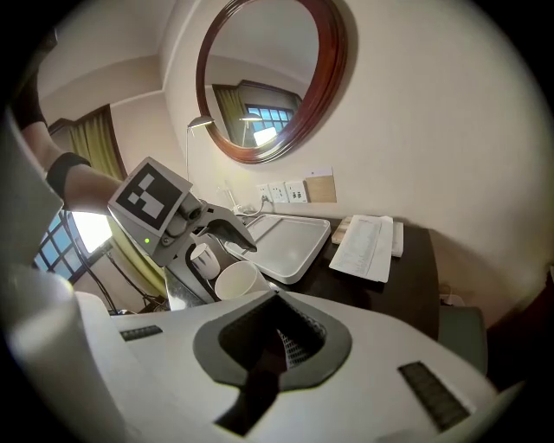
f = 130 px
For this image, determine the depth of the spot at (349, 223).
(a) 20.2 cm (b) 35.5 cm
b

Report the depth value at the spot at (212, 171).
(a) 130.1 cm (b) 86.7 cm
b

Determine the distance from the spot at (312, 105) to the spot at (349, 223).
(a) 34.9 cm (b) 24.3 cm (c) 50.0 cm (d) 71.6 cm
a

